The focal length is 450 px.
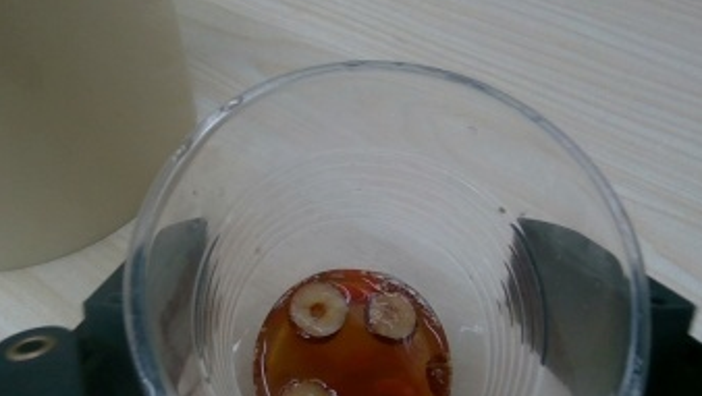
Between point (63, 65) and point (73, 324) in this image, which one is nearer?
point (63, 65)

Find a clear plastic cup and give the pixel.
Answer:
(379, 175)

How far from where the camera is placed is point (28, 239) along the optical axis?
5.57 inches

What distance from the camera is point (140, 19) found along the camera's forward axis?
11.5 centimetres

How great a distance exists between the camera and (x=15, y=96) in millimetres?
93

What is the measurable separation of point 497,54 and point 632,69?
0.223 feet

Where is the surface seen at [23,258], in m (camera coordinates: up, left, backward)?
(-0.021, 0.115, -0.150)

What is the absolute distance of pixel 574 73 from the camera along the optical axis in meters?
0.235

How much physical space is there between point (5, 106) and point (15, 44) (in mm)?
23

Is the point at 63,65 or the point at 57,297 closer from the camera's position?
the point at 63,65

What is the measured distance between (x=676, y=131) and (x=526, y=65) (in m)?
0.073

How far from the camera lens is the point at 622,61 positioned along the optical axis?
0.244 meters

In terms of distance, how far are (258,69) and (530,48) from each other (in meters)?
0.141

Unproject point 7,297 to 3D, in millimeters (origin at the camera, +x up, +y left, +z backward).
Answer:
(-35, 120, -147)

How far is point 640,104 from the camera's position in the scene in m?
0.226

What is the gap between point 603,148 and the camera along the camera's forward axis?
0.208m

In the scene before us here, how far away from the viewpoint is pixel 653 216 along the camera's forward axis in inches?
7.42

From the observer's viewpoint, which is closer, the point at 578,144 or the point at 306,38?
the point at 578,144
